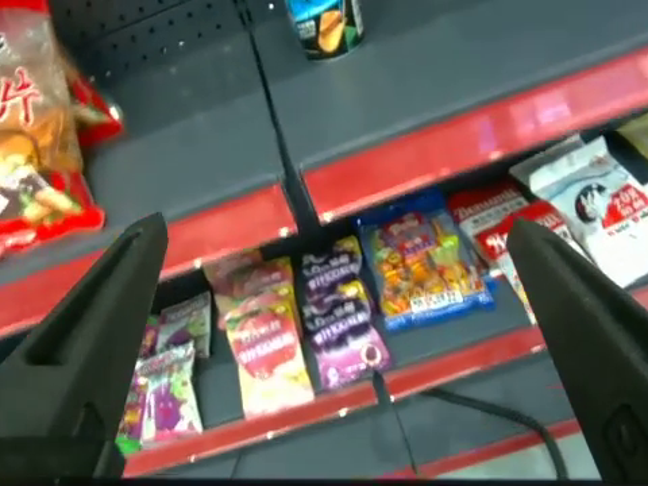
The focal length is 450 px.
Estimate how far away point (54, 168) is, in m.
0.39
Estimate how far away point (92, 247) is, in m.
0.36
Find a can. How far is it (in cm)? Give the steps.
Location: (317, 24)
Edge pixels: (296, 30), (362, 30)
Apparent size = 362 - 296 = 66 px
Actual size ≈ 6.3 cm
Distance = focal length · actual size / apparent size = 450 · 6.3 / 66 = 43.0 cm
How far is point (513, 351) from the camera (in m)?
0.64
